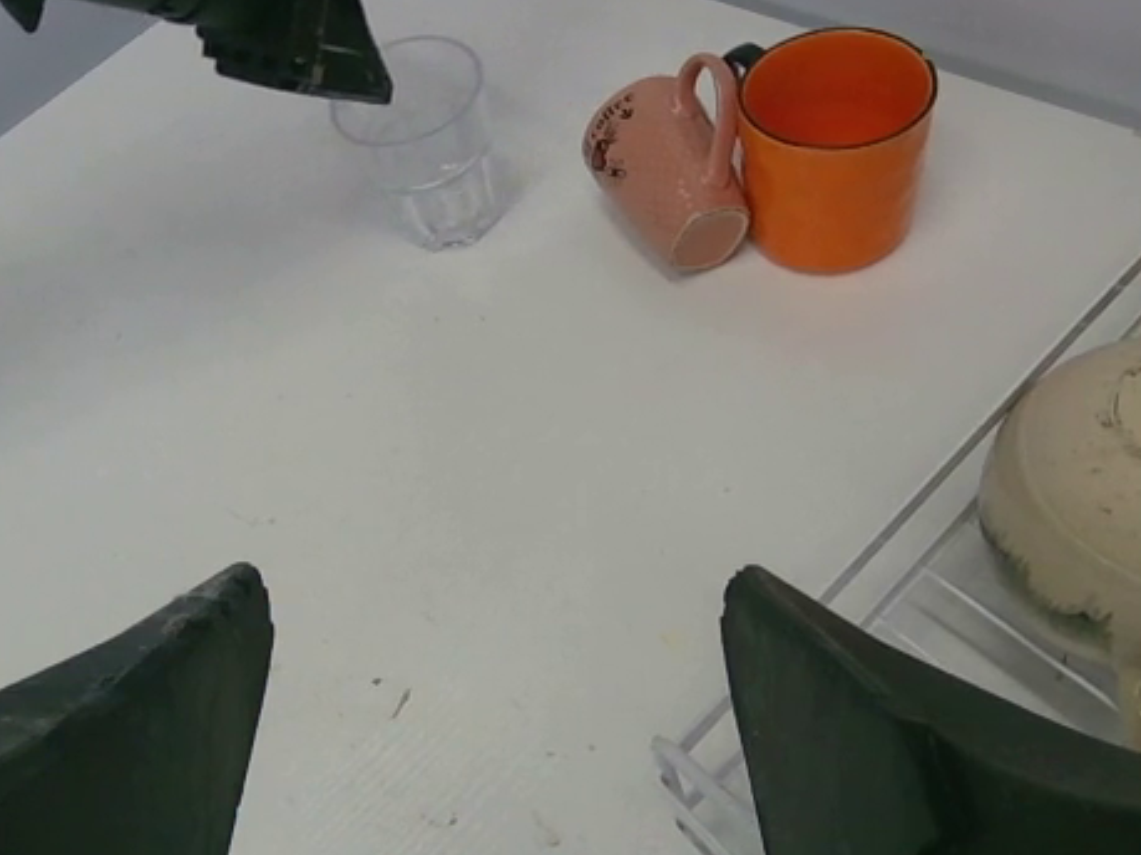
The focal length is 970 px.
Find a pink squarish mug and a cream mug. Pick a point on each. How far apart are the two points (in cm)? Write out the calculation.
Pink squarish mug: at (659, 155), depth ≈ 48.4 cm
Cream mug: at (1139, 478), depth ≈ 26.4 cm
Offset across the image ≈ 18.8 cm
Depth offset = 48.4 − 26.4 = 22.0 cm
Straight-line distance = √(offset across the image² + depth offset²) = √(18.8² + 22.0²) = 28.9 cm
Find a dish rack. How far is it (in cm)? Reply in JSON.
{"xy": [925, 590], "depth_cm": 39.5}
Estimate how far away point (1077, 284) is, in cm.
45.6
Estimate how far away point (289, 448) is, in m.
0.516
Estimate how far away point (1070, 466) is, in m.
0.277
